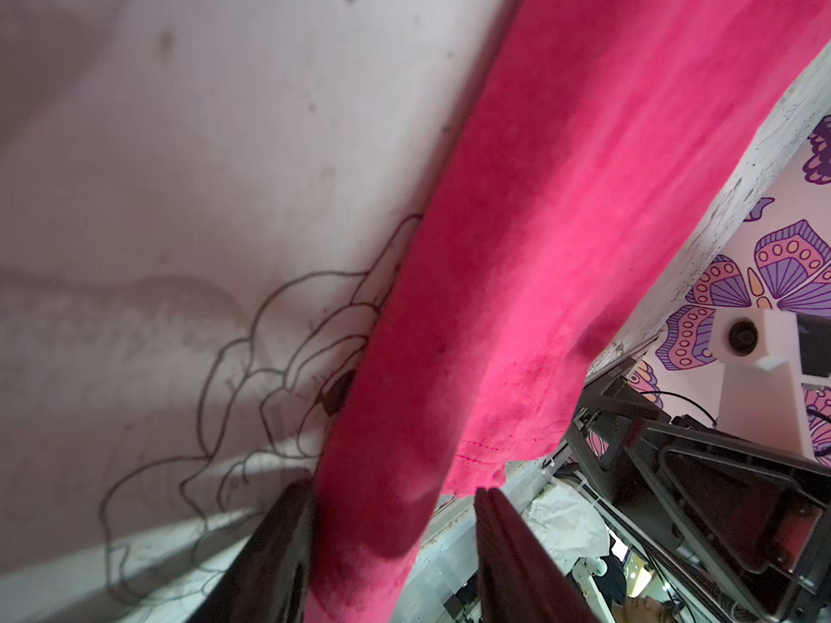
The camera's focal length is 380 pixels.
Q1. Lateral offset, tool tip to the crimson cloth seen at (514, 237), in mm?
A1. 21 mm to the right

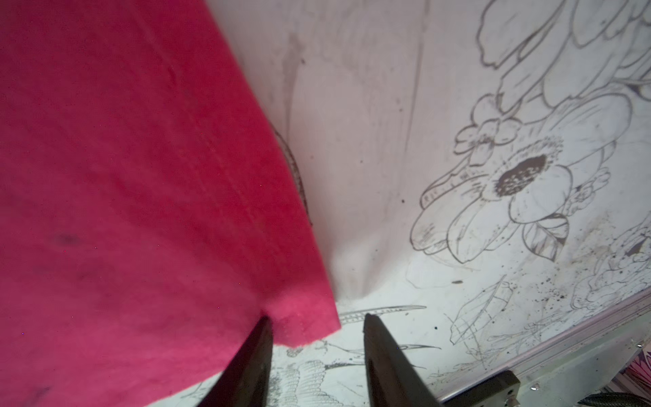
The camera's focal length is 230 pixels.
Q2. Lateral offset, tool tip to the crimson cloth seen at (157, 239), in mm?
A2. 47 mm to the left

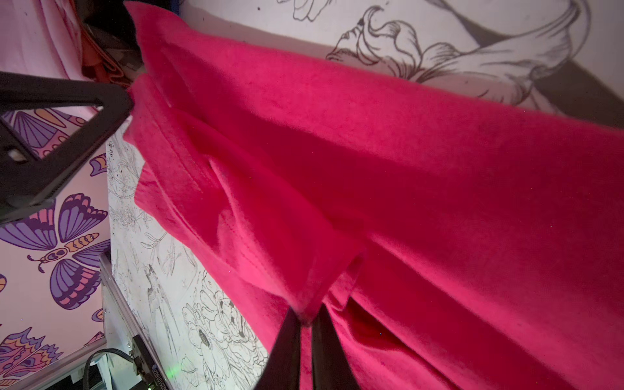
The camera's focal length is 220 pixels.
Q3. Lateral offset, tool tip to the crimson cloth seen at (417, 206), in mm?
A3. 47 mm to the right

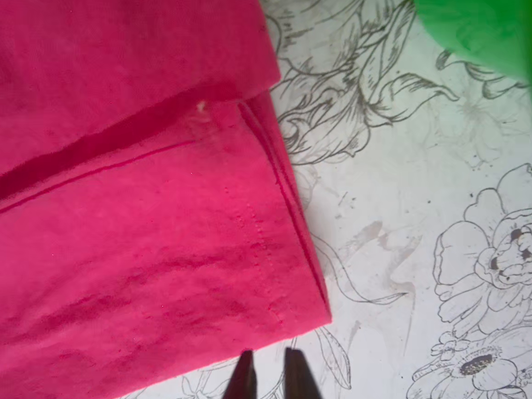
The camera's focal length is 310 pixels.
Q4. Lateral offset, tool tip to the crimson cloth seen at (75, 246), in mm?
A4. 80 mm to the left

